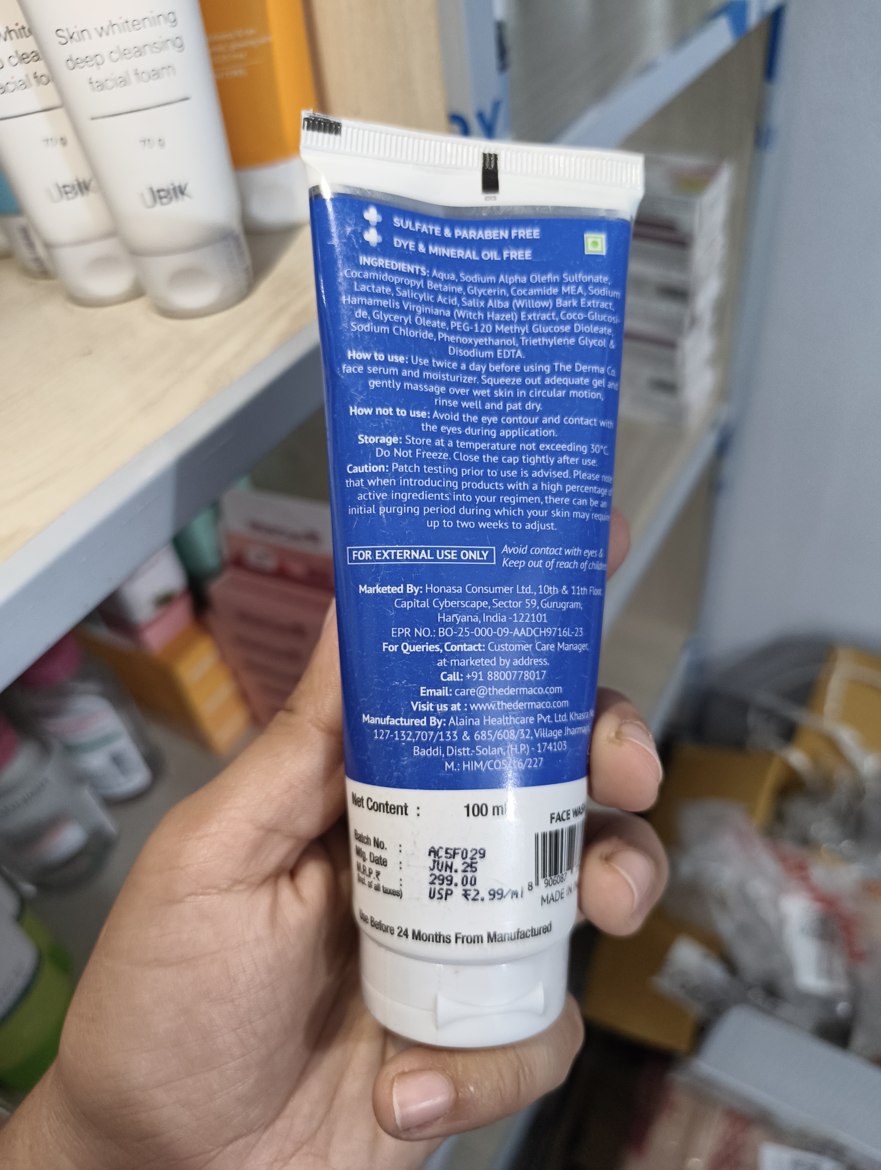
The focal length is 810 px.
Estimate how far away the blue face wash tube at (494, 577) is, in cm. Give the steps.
Endpoints: (471, 137), (471, 1046)
Physical size: about 16.5 cm
Apparent size = 1046 - 137 = 909 px
Distance = focal length * physical size / apparent size = 810 * 16.5 / 909 = 14.7 cm
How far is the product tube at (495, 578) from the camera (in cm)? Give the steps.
Endpoints: (472, 138), (390, 1030)
Physical size: about 16.3 cm
Apparent size = sqrt((472 - 390)^2 + (1030 - 138)^2) = 896 px
Distance = focal length * physical size / apparent size = 810 * 16.3 / 896 = 14.7 cm
